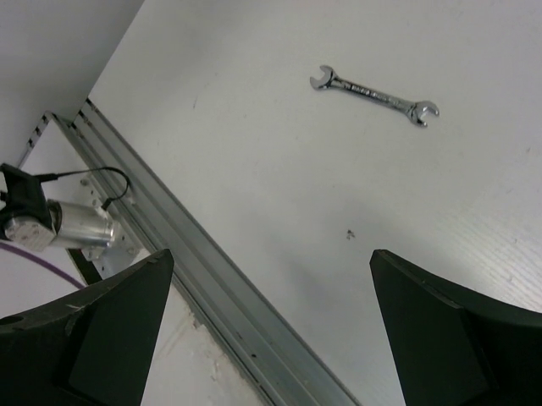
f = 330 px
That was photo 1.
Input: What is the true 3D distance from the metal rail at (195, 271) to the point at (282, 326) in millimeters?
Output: About 143 millimeters
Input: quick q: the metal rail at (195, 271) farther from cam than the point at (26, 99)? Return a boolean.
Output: False
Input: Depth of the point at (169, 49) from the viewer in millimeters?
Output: About 538 millimeters
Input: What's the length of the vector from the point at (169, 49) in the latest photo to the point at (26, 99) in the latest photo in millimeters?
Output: About 351 millimeters
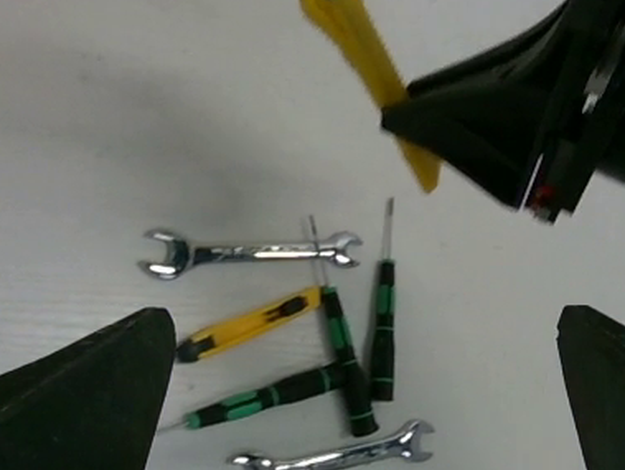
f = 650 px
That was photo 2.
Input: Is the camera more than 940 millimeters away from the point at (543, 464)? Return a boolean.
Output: False
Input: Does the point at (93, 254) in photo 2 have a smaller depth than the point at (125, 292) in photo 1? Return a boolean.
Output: False
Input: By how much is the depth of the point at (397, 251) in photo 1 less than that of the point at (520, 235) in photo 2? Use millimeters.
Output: 229 millimeters
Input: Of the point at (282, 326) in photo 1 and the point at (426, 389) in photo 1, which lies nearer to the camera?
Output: The point at (426, 389) in photo 1
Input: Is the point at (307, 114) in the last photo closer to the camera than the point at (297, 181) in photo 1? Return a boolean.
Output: False
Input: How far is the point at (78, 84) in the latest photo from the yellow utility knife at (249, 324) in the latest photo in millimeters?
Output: About 166 millimeters
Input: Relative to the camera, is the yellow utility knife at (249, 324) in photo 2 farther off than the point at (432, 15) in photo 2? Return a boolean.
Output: False
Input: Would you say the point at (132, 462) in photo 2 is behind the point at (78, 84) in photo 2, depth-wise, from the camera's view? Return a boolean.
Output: False
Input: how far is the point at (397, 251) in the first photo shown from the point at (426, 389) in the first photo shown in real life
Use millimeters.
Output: About 229 millimeters
